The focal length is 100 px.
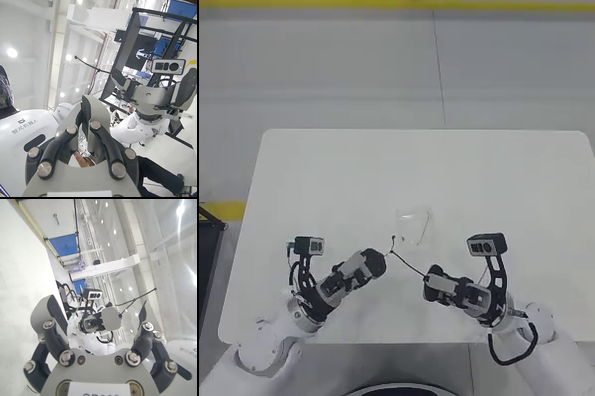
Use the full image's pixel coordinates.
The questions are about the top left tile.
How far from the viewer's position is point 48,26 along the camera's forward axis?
8.281 ft

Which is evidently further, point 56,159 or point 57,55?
point 57,55

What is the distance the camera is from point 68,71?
11.456 feet

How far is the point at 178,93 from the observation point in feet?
0.533

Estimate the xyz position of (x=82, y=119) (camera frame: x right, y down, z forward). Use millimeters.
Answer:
(-22, 28, 123)

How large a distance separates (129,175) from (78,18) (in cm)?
330.8

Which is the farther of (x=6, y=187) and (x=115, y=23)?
(x=115, y=23)

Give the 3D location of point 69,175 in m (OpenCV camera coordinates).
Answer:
(-0.018, 0.048, 0.059)

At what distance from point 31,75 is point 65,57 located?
3.764ft

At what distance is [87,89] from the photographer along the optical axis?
5358 mm

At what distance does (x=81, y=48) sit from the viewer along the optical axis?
11.849ft

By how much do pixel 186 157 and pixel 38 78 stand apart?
11.653ft

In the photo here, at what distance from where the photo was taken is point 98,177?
2.38 inches

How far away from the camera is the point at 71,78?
3824 mm

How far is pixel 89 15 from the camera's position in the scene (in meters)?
2.693

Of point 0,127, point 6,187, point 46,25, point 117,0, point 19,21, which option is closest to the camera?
point 6,187

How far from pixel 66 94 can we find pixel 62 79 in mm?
735

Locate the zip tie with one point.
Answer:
(88, 65)
